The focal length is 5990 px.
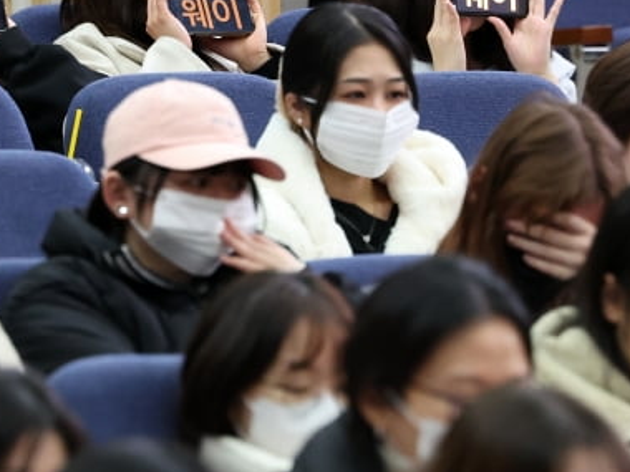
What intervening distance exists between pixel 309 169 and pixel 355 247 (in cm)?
13

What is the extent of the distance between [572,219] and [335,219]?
123cm

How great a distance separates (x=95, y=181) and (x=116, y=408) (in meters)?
2.31

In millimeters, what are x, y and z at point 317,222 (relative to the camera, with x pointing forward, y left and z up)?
(8268, -3, 18)

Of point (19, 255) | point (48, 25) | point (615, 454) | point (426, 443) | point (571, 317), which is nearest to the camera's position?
point (615, 454)

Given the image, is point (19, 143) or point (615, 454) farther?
point (19, 143)

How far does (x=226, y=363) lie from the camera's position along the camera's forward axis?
593 centimetres

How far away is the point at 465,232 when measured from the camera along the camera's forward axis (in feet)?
23.9

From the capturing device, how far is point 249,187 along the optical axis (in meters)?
7.19

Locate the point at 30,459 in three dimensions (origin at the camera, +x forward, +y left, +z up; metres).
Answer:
(4.75, 0.23, -0.18)

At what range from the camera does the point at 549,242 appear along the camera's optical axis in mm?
7193

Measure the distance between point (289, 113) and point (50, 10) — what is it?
84.2 inches

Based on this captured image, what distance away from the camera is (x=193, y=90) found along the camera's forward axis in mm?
7256

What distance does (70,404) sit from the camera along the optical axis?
5913 mm

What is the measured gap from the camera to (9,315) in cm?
697

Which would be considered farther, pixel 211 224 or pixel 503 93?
pixel 503 93

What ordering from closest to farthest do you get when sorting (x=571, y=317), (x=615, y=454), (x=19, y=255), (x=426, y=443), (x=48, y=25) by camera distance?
1. (x=615, y=454)
2. (x=426, y=443)
3. (x=571, y=317)
4. (x=19, y=255)
5. (x=48, y=25)

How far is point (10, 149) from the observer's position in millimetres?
8583

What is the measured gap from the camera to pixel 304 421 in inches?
233

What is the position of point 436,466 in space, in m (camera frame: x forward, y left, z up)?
(4.53, -0.09, -0.17)

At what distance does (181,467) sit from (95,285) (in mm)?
2776

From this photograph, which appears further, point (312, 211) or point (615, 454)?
point (312, 211)

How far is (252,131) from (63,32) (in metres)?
1.44
